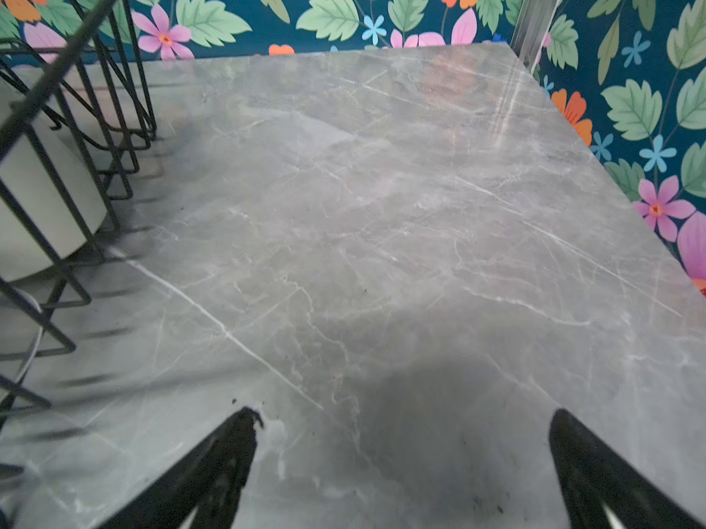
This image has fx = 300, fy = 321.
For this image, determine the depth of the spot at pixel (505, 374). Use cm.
about 16.6 centimetres

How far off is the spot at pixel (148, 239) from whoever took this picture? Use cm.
about 24.1 centimetres

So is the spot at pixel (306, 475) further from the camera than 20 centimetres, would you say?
nope

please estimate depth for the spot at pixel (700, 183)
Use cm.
about 21.3 centimetres

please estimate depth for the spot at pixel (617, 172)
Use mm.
about 293 millimetres

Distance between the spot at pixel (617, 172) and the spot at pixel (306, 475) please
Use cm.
about 40.1 centimetres

